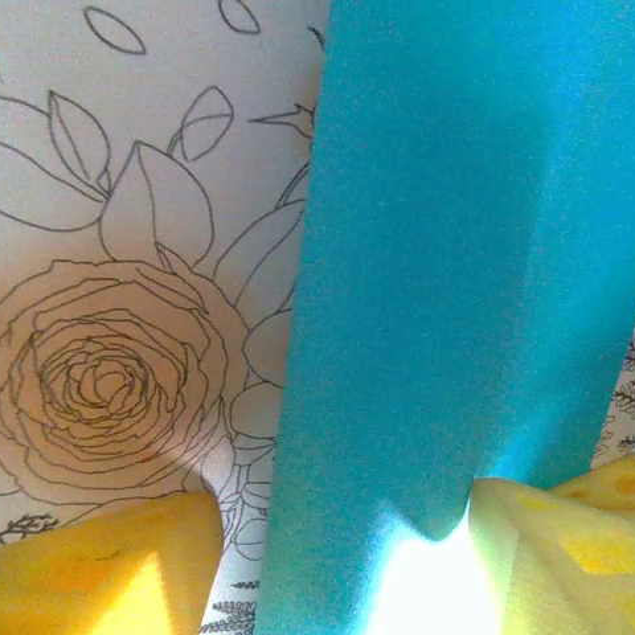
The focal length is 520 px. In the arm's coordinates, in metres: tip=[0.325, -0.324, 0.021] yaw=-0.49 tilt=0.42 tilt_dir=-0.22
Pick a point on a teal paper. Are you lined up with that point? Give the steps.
Teal paper: pixel (503, 144)
Spot straight below the gripper: (339, 506)
Gap right in the picture ~ 0.028 m
Gap up in the picture ~ 0.062 m
Picture right, in the arm's axes = (cos(yaw), sin(yaw)) = (cos(-0.49), sin(-0.49)) = (0.882, -0.471)
Picture up, in the arm's axes = (-sin(yaw), cos(yaw)) = (0.471, 0.882)
Move = gap right * picture right + gap up * picture up = 0.028 * (0.882, -0.471) + 0.062 * (0.471, 0.882) = (0.054, 0.041) m
Target = tip + move = (0.325, -0.324) + (0.054, 0.041) = (0.379, -0.283) m
Length of the move = sqrt(0.054**2 + 0.041**2) = 0.068 m
Lined up (within 0.02 m)? 0.068 >= 0.02, so no
